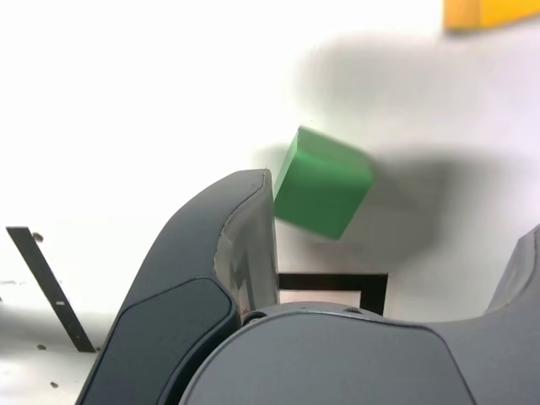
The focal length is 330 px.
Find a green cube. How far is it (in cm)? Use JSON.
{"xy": [322, 182], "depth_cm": 15.8}
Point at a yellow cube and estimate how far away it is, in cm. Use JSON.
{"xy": [490, 13], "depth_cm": 12.1}
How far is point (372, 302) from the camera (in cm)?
24.7
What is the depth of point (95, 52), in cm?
18.0
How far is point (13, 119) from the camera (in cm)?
20.6
